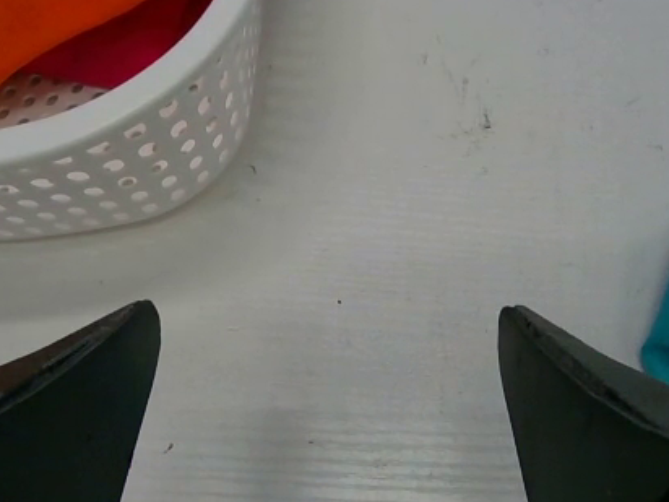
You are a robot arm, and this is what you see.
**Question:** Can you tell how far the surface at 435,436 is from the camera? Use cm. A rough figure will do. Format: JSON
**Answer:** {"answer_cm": 21}

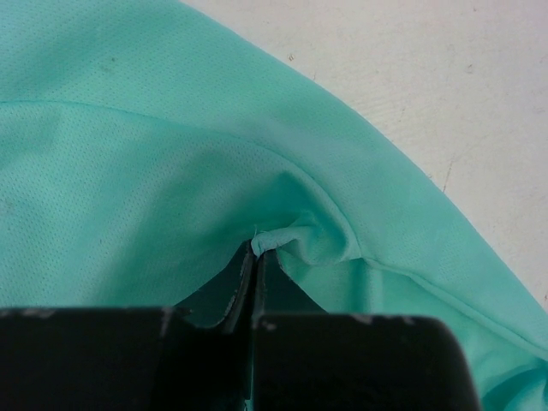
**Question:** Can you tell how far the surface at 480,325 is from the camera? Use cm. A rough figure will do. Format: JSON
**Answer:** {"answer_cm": 19}

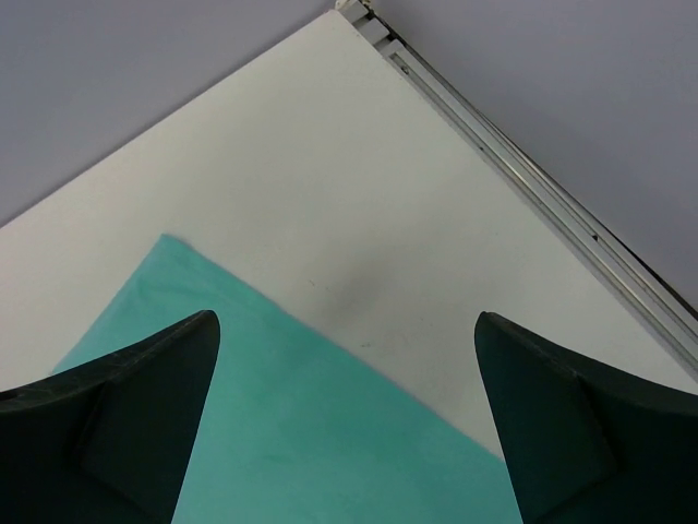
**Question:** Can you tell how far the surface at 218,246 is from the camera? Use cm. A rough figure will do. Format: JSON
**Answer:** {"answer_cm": 32}

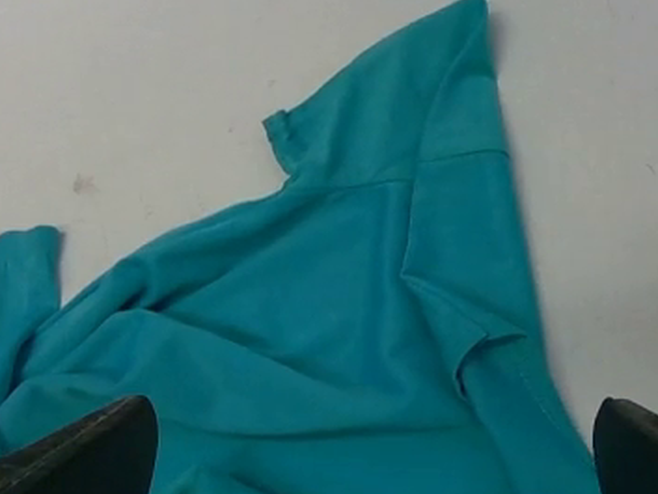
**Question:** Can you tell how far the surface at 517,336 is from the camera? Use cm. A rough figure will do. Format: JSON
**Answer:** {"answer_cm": 32}

